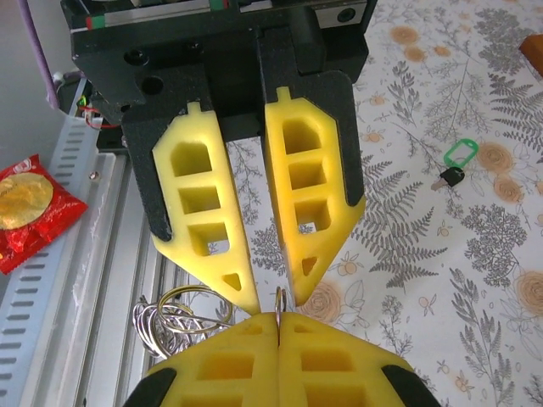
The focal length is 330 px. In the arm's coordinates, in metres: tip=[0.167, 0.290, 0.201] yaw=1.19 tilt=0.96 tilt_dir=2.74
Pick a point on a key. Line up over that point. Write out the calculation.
Key: at (453, 174)
Spot straight below the gripper: (269, 369)
Error right in the picture ≈ 0.191 m
Error up in the picture ≈ 0.178 m
Picture right, in the arm's axes = (cos(yaw), sin(yaw)) = (cos(1.19), sin(1.19)) = (0.372, 0.928)
Picture up, in the arm's axes = (-sin(yaw), cos(yaw)) = (-0.928, 0.372)
Move = error right × picture right + error up × picture up = 0.191 × (0.372, 0.928) + 0.178 × (-0.928, 0.372) = (-0.094, 0.243) m
Goal = tip + move = (0.167, 0.290) + (-0.094, 0.243) = (0.073, 0.533) m
Distance to move = √((-0.094)² + 0.243²) = 0.261 m
Lined up before moving (within 0.02 m)? 0.261 ≥ 0.02, so no
